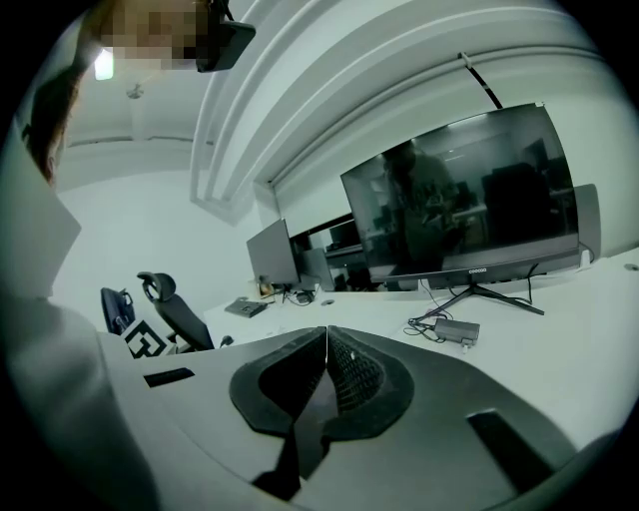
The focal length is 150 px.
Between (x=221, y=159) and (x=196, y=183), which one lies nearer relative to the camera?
(x=221, y=159)

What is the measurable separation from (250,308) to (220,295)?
1.040 meters

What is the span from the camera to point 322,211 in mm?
1039

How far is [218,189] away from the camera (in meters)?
1.503

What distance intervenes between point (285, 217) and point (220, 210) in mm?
1011

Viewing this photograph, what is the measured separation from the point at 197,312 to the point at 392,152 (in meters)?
2.000

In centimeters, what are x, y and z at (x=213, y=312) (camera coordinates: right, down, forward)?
(-86.1, 44.2, 93.9)

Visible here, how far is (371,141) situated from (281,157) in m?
0.681

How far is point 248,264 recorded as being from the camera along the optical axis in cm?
174.7

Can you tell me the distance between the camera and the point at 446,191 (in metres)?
0.273

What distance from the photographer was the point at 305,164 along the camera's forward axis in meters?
1.035

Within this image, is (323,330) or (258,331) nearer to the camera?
(323,330)

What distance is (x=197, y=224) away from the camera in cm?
139.8

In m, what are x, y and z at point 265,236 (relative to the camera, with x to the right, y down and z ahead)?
(-0.384, -0.118, 0.894)

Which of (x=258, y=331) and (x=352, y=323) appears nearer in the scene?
(x=352, y=323)

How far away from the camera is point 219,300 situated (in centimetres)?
143.3

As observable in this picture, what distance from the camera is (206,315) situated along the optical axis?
897 millimetres

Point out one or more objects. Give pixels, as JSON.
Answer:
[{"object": "large curved monitor", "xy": [465, 195]}]
